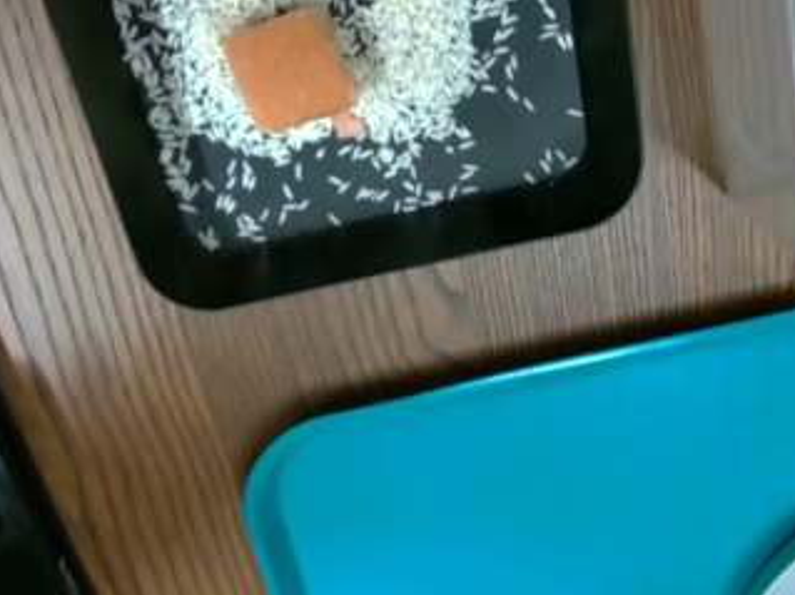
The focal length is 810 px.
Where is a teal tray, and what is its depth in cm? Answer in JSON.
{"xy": [519, 524], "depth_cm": 39.3}
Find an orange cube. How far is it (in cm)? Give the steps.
Location: (287, 63)
Edges: (273, 21), (306, 120)
Size in the image = √((306 − 273)² + (120 − 21)²) = 104 px
True size ≈ 3.5 cm
Depth = focal length × true size ÷ size in the image = 810 × 3.5 ÷ 104 = 27.3 cm
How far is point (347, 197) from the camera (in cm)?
32.6
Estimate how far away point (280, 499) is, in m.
0.373
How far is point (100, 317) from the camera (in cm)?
33.7
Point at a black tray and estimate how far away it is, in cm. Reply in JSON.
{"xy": [247, 272], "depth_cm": 32.5}
